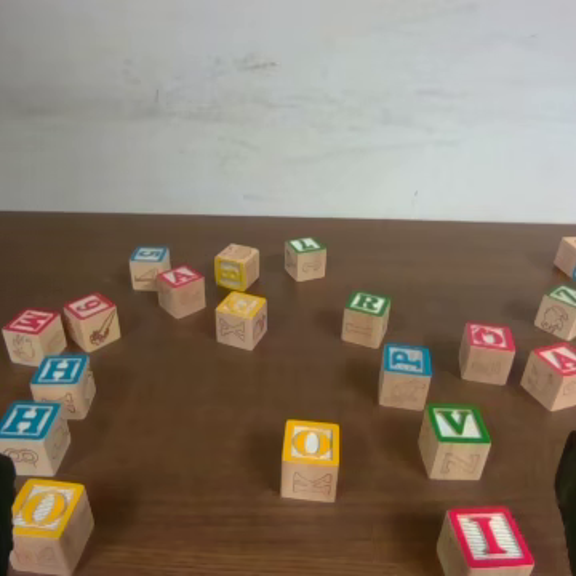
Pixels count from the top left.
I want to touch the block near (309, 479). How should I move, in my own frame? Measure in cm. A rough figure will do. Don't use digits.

Right by two centimetres, down by fourteen centimetres, forward by fourteen centimetres

